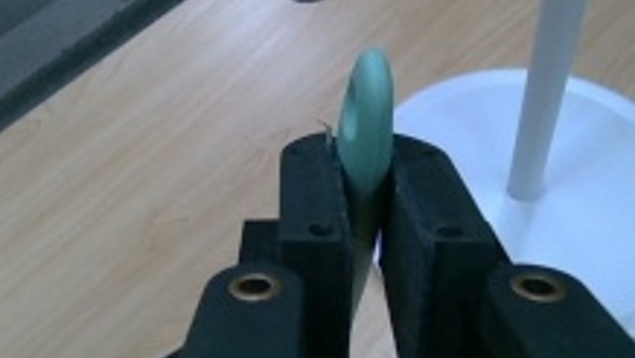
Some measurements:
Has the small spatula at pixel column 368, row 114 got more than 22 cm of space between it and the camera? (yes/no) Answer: no
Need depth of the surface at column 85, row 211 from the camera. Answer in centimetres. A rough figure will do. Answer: 44 cm
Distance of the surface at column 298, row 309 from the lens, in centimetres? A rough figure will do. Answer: 7 cm
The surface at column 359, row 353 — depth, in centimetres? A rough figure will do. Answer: 36 cm
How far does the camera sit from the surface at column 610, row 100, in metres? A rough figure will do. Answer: 0.43 m
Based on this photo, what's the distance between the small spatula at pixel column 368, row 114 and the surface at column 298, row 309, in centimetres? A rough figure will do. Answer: 4 cm
